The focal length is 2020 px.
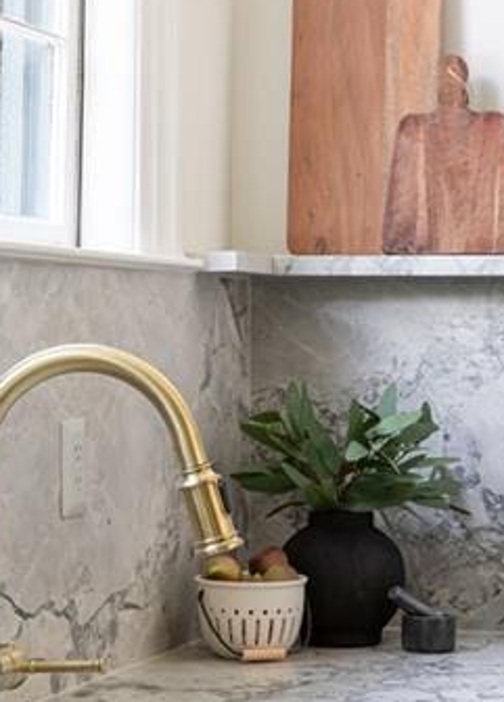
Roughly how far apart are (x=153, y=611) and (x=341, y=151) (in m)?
0.72

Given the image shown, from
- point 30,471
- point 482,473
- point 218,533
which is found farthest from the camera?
point 482,473

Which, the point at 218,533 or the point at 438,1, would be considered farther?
the point at 438,1

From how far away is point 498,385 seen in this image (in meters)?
2.79

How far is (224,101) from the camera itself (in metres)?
2.91

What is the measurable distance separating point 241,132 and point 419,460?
0.59 metres

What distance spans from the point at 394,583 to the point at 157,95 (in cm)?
71

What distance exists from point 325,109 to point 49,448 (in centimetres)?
81

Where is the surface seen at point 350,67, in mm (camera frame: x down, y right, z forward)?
(-398, 138, 2850)

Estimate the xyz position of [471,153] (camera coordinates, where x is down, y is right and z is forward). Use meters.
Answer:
(-0.27, 0.30, 2.77)

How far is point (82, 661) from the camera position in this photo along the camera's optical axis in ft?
7.05

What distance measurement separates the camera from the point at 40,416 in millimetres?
2263

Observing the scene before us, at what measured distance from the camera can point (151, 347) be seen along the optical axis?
2.58m

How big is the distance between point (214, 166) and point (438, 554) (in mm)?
632

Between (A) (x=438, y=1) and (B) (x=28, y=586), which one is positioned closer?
(B) (x=28, y=586)

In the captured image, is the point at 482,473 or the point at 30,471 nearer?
the point at 30,471

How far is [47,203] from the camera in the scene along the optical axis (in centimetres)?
249

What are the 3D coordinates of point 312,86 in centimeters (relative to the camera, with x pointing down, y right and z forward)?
(-37, 9, 288)

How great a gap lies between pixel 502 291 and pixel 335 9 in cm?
47

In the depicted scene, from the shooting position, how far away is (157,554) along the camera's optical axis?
259 centimetres

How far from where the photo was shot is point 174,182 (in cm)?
268

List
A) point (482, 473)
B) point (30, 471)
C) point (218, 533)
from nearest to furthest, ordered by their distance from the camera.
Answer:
point (218, 533) → point (30, 471) → point (482, 473)

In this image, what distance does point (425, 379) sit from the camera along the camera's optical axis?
9.28 feet
